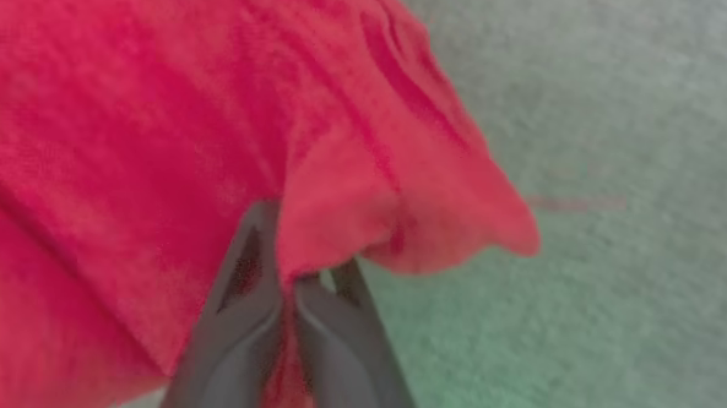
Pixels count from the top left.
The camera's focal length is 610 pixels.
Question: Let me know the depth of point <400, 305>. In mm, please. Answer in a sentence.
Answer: Point <400, 305> has a depth from the camera of 128 mm.

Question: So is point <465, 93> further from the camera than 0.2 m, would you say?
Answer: No

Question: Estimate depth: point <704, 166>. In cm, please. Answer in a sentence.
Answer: From the viewpoint of this photo, point <704, 166> is 13.4 cm away.

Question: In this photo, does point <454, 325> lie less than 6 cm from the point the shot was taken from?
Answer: No

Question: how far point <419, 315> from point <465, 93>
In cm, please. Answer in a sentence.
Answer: The straight-line distance between point <419, 315> and point <465, 93> is 4.6 cm.

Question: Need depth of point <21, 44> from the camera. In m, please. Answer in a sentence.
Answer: The estimated depth of point <21, 44> from the camera is 0.108 m.

